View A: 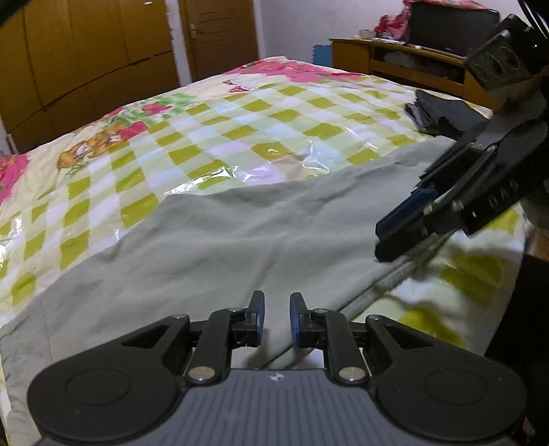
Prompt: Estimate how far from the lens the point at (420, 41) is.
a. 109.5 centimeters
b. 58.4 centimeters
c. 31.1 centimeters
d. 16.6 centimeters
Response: a. 109.5 centimeters

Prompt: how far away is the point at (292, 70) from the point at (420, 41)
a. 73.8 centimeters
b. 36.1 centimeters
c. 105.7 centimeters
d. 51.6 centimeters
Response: c. 105.7 centimeters

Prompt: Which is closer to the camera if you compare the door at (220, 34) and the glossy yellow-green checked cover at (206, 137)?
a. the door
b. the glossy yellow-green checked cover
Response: b. the glossy yellow-green checked cover

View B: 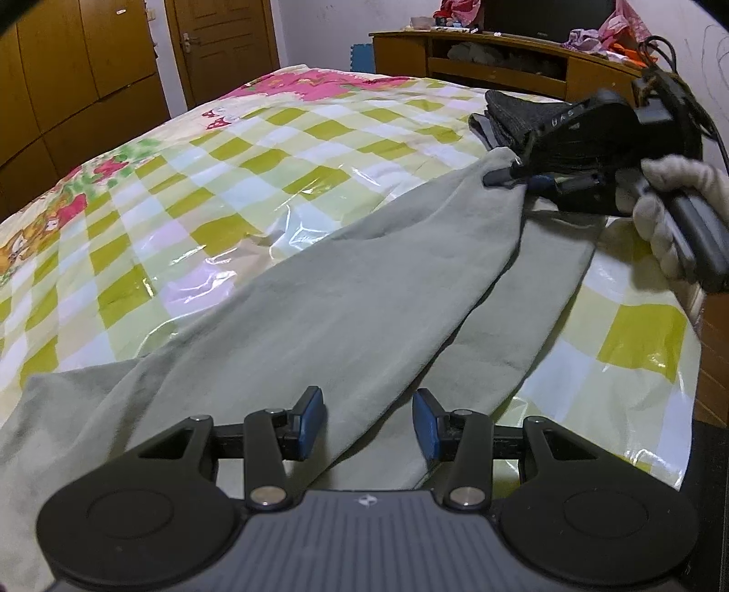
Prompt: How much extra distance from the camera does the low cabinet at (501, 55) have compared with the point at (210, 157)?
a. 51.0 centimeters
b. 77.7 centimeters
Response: a. 51.0 centimeters

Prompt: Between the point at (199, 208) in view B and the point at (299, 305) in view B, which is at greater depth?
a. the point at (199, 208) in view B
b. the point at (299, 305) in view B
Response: a. the point at (199, 208) in view B

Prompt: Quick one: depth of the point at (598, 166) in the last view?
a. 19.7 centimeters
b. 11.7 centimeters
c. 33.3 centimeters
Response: a. 19.7 centimeters

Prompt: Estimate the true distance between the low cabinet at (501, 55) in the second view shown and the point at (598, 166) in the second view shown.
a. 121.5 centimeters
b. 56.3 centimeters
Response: a. 121.5 centimeters

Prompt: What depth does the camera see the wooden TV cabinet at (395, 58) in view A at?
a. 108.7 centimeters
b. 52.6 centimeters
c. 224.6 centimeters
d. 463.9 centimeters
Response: a. 108.7 centimeters

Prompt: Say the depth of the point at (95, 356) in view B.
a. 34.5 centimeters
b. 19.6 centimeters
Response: b. 19.6 centimeters

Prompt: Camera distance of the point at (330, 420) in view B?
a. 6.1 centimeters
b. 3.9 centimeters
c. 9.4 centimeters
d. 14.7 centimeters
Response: d. 14.7 centimeters

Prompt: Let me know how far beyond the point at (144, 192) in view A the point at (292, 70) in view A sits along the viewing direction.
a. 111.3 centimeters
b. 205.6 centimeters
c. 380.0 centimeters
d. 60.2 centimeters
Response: d. 60.2 centimeters

